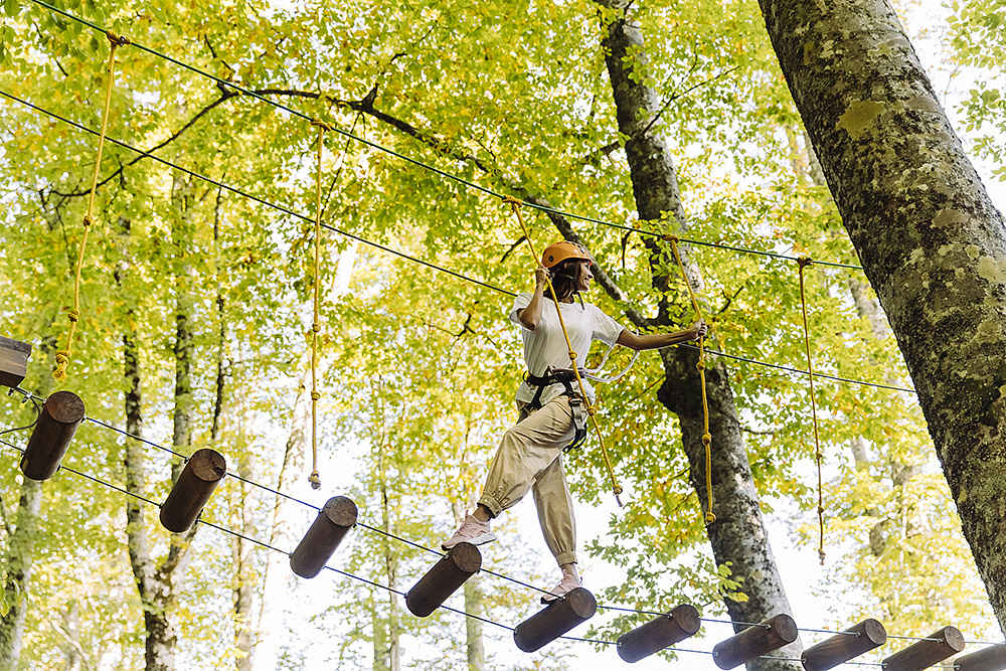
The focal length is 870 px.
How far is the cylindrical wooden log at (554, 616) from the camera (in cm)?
388.1
